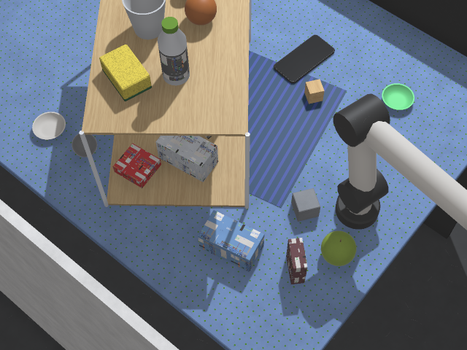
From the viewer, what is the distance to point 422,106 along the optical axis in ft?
6.020

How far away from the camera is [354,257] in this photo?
1.641 meters

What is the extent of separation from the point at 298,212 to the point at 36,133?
0.653 m

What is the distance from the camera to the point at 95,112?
1468mm

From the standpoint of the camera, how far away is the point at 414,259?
2.564 meters

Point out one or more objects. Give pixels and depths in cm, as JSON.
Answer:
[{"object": "cup", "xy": [146, 21], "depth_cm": 149.4}, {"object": "box", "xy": [296, 261], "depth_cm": 154.2}]

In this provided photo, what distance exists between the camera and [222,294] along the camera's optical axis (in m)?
1.603

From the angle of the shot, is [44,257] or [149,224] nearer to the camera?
[44,257]

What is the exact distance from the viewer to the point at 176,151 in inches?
66.41

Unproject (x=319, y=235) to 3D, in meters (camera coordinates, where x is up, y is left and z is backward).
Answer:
(-0.135, -0.190, -1.668)

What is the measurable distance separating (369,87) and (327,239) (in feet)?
1.522

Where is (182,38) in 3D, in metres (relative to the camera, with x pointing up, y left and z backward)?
(0.255, 0.096, -1.403)

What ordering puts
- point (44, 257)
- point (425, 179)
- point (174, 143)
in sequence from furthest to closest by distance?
point (174, 143) > point (425, 179) > point (44, 257)

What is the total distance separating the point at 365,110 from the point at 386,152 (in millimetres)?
88

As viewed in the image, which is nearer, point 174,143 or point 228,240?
point 228,240

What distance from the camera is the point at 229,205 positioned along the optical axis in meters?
1.702

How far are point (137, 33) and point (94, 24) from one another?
0.472 m

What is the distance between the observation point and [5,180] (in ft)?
8.973
